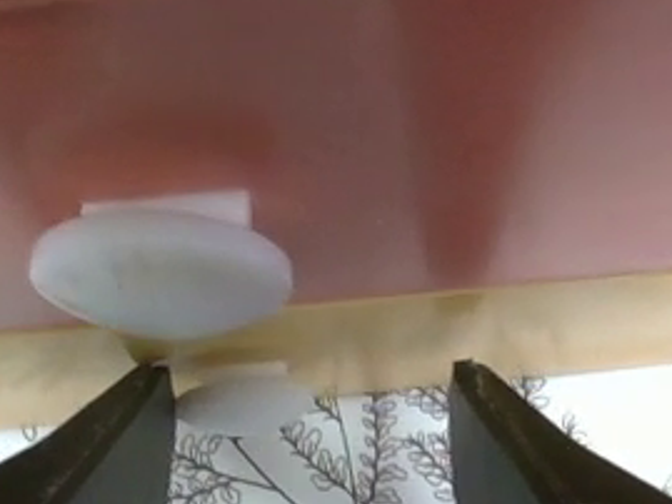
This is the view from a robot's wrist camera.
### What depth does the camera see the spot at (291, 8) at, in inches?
3.0 inches

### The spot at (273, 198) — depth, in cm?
10.5 centimeters

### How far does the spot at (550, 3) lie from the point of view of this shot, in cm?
7.8 centimeters

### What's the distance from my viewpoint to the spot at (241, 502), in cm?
18.7 centimeters

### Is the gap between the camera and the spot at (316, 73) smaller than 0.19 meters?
Yes

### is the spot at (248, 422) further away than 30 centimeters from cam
No

